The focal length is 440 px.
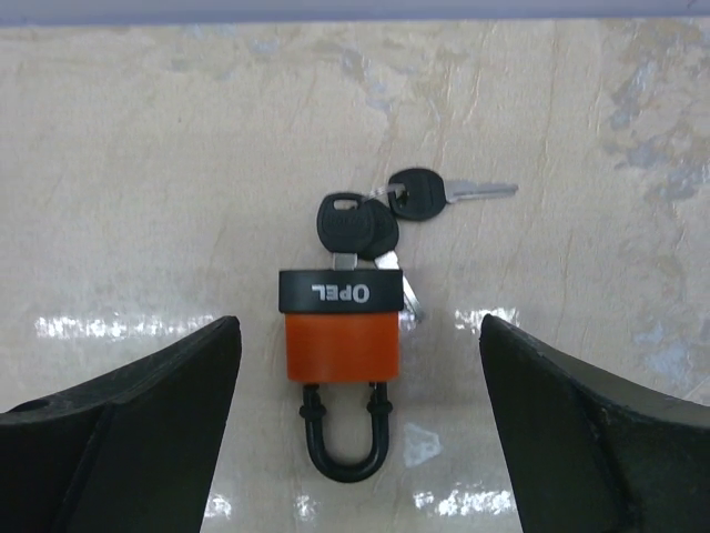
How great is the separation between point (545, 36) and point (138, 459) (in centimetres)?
21.4

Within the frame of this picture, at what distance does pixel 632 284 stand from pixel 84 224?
23.1cm

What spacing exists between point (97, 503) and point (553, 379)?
0.288 ft

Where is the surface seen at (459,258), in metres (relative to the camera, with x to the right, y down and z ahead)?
(0.040, -0.006, 0.182)

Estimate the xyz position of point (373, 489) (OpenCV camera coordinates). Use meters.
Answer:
(0.004, 0.087, 0.175)

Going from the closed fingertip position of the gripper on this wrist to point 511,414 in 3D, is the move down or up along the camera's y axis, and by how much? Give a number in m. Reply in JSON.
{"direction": "down", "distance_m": 0.020}

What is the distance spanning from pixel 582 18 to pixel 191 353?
0.21 metres

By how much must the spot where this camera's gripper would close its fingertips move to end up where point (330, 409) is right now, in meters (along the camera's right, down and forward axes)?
(-0.012, 0.037, 0.027)

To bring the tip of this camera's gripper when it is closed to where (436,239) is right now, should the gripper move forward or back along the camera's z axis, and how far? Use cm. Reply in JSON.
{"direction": "forward", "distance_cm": 3.3}

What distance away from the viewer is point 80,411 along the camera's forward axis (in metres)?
0.07

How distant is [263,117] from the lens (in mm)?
183

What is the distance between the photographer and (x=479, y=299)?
181 millimetres

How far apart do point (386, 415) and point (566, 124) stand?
0.473ft

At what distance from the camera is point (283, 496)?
0.17 metres

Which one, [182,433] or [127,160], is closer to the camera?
[182,433]

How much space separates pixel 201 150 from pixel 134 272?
5.8 cm

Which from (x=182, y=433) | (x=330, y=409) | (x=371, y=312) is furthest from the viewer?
(x=330, y=409)

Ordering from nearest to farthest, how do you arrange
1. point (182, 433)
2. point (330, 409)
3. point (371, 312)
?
point (182, 433), point (371, 312), point (330, 409)

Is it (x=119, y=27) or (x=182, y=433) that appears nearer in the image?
(x=182, y=433)

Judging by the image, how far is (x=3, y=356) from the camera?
175mm

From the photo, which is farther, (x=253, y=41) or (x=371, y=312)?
(x=253, y=41)

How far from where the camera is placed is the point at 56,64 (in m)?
0.18

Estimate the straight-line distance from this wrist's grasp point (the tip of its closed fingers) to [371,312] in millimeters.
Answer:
9

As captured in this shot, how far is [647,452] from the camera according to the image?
0.06 metres

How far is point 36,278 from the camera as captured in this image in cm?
17.7

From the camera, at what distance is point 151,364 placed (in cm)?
9.8

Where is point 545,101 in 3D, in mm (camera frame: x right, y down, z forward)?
(78, -74, 187)
